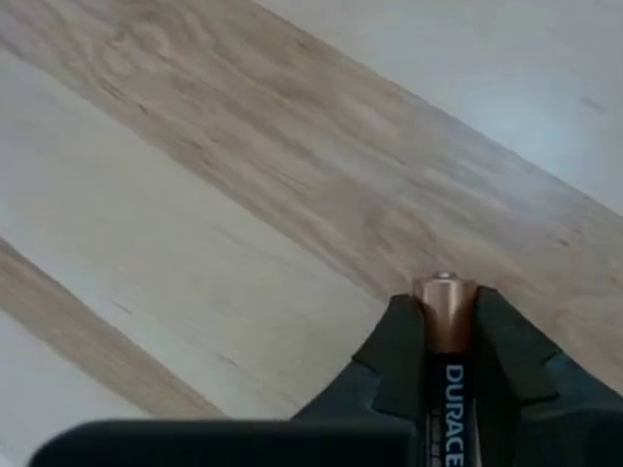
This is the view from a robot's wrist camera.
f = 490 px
* **the copper-topped battery overall length:** 1.5 cm
* **distance from camera to the copper-topped battery:** 9.2 cm
